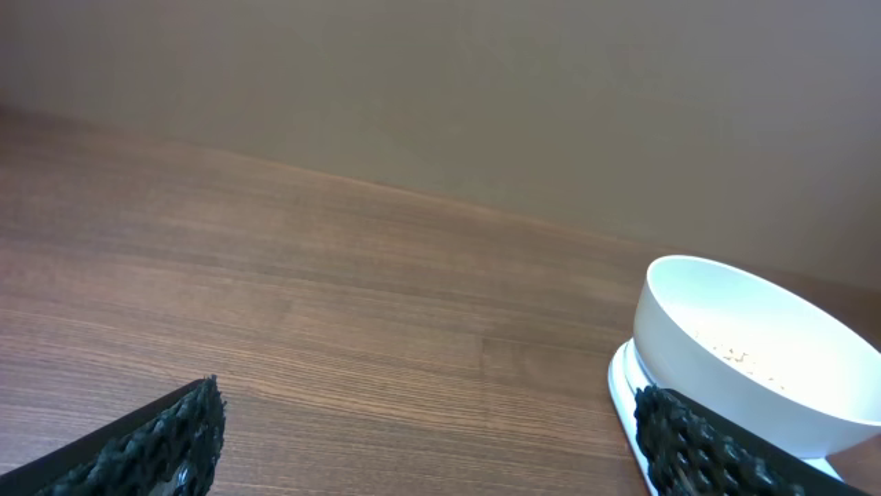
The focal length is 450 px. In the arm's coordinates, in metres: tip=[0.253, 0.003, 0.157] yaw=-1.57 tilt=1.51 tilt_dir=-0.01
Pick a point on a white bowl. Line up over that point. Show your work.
White bowl: pixel (705, 301)
Spot straight below the gripper: below the image
Gap right in the image ≈ 0.255 m
Gap up in the image ≈ 0.249 m
Image right, in the arm's axes = (cos(yaw), sin(yaw)) = (cos(-1.57), sin(-1.57)) = (0.001, -1.000)
Image up, in the arm's axes = (-sin(yaw), cos(yaw)) = (1.000, 0.001)
Move = gap right × image right + gap up × image up = 0.255 × (0.001, -1.000) + 0.249 × (1.000, 0.001) = (0.249, -0.255) m
Goal = tip + move = (0.253, 0.003) + (0.249, -0.255) = (0.502, -0.252) m
Length of the move = √(0.249² + (-0.255)²) = 0.356 m
Lined up already (within 0.02 m)? 0.356 ≥ 0.02, so no
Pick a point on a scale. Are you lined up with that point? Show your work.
Scale: pixel (628, 374)
Spot straight below the gripper: below the image
Gap right in the image ≈ 0.175 m
Gap up in the image ≈ 0.182 m
Image right, in the arm's axes = (cos(yaw), sin(yaw)) = (cos(-1.57), sin(-1.57)) = (0.001, -1.000)
Image up, in the arm's axes = (-sin(yaw), cos(yaw)) = (1.000, 0.001)
Move = gap right × image right + gap up × image up = 0.175 × (0.001, -1.000) + 0.182 × (1.000, 0.001) = (0.182, -0.175) m
Goal = tip + move = (0.253, 0.003) + (0.182, -0.175) = (0.435, -0.172) m
Length of the move = √(0.182² + (-0.175)²) = 0.252 m
Lined up (within 0.02 m)? 0.252 ≥ 0.02, so no
